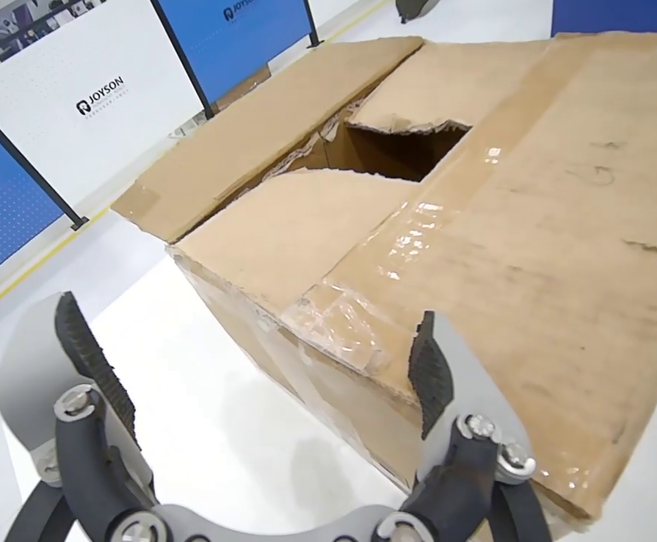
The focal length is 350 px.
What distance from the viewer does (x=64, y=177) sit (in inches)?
91.00

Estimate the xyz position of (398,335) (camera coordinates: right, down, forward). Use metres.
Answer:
(0.024, 0.023, 0.126)

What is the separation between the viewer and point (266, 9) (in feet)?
10.64

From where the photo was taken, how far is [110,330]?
0.42 m

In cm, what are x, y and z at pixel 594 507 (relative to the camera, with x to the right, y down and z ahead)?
(6.8, 6.0, 8.9)

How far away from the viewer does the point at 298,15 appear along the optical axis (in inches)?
139.16

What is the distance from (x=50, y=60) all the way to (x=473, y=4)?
3.30 meters

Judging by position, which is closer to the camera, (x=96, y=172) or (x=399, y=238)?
(x=399, y=238)

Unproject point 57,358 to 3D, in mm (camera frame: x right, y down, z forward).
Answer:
(-66, 21, 75)

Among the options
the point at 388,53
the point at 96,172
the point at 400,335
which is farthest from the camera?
the point at 96,172

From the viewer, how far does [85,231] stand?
231.2cm

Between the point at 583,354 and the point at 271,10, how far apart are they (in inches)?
157.70

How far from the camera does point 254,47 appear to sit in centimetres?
325.0

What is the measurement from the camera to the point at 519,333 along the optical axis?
0.12m

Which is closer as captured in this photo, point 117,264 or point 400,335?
point 400,335

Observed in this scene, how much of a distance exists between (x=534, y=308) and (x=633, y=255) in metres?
0.04

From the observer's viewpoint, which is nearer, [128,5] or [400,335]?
[400,335]

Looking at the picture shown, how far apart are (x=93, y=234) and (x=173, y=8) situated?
1.82 m

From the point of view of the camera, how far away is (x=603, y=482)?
3.60 inches

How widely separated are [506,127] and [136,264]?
79.37 inches

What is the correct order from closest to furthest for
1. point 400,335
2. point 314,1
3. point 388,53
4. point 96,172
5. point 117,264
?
point 400,335 → point 388,53 → point 117,264 → point 96,172 → point 314,1

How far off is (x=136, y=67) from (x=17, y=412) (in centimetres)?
320.0

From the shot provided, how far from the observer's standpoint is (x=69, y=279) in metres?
1.93
